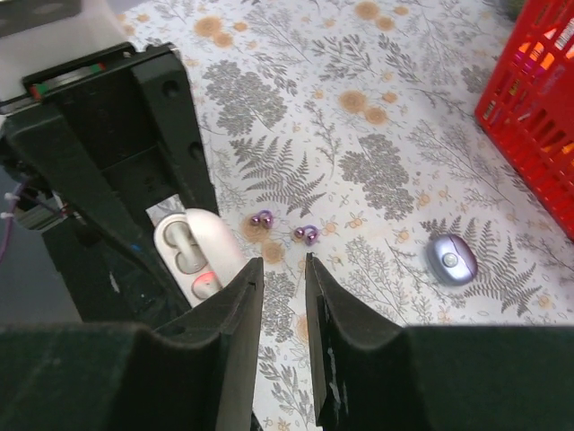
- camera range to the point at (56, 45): 14.5 centimetres
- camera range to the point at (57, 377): 3.1 centimetres
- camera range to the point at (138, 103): 16.8 centimetres
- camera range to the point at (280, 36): 56.9 centimetres
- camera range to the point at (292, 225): 46.4 centimetres
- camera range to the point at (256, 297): 12.0 centimetres
